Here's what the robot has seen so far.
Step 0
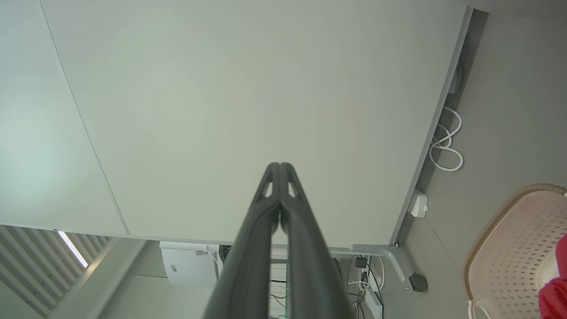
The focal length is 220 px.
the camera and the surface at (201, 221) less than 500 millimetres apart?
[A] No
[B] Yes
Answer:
[A] No
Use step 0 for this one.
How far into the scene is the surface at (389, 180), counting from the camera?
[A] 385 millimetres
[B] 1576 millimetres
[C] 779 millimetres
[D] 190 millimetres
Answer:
[C] 779 millimetres
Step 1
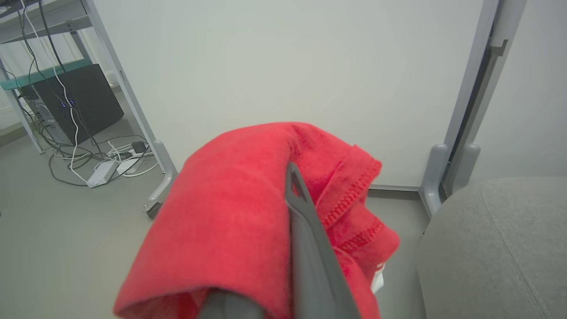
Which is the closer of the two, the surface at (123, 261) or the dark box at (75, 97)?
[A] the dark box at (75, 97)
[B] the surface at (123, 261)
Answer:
[B] the surface at (123, 261)
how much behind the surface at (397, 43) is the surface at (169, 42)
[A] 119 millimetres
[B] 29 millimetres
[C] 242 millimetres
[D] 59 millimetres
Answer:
[A] 119 millimetres
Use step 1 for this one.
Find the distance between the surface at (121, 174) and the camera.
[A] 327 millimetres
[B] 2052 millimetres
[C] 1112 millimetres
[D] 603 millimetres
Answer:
[C] 1112 millimetres
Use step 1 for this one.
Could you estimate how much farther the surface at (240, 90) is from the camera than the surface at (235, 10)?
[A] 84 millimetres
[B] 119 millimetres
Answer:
[B] 119 millimetres
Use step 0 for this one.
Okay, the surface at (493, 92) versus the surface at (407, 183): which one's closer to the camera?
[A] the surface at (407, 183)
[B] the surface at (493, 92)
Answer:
[B] the surface at (493, 92)
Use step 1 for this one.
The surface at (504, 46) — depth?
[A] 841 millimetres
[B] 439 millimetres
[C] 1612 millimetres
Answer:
[B] 439 millimetres
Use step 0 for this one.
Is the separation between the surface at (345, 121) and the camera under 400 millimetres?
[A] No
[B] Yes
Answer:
[A] No
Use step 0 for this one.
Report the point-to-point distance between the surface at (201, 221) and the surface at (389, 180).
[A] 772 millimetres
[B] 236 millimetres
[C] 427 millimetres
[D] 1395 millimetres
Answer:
[A] 772 millimetres
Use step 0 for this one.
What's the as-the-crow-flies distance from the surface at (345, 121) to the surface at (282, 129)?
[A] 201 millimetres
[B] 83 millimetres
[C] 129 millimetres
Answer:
[A] 201 millimetres
